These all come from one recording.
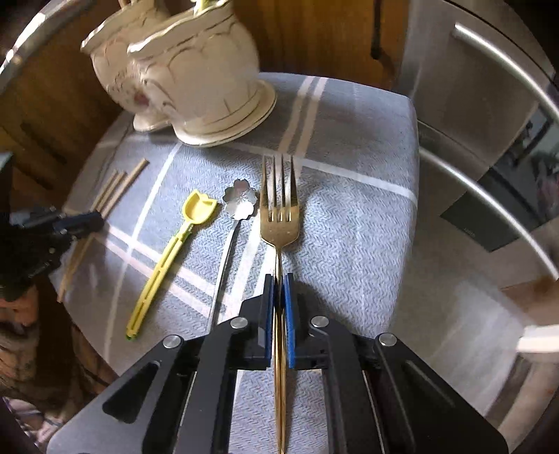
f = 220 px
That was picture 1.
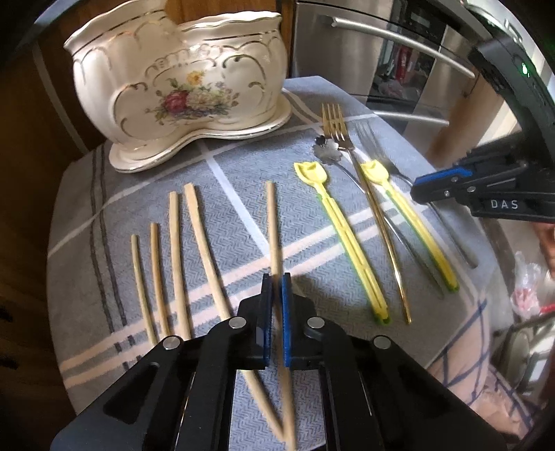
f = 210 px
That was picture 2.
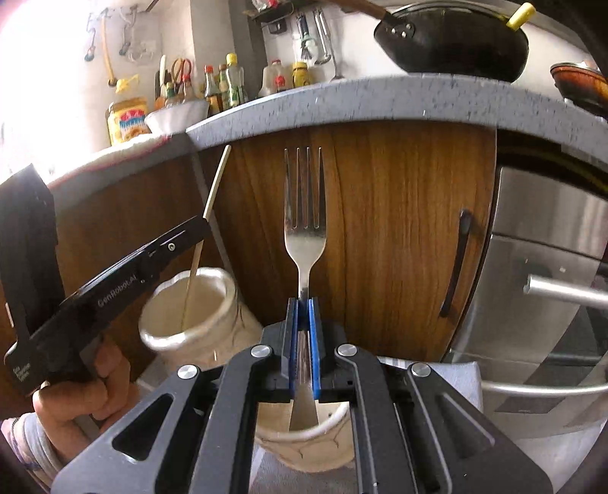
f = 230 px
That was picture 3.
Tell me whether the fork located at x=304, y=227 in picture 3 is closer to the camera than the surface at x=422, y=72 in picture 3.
Yes

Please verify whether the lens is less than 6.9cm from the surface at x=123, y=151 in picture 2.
No

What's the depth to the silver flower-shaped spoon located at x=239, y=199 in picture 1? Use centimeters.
The camera is 15.2cm from the silver flower-shaped spoon located at x=239, y=199 in picture 1.

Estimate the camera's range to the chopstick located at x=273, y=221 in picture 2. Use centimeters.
The depth is 14.8cm.

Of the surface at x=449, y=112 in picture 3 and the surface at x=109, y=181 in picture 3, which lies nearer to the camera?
The surface at x=449, y=112 in picture 3, by the look of it.

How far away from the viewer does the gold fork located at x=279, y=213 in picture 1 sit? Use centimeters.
That's 14.0cm.

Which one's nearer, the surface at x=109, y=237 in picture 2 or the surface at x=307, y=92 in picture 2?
The surface at x=109, y=237 in picture 2 sits closer.

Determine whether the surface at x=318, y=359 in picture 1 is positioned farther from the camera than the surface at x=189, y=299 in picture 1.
No

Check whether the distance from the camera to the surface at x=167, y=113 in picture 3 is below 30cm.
No

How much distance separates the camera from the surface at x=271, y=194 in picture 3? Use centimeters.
Somewhere near 34.3cm.

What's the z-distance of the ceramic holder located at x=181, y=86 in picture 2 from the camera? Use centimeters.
About 11.2cm.

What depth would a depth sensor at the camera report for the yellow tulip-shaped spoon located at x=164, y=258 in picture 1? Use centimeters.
It's about 14.3cm away.

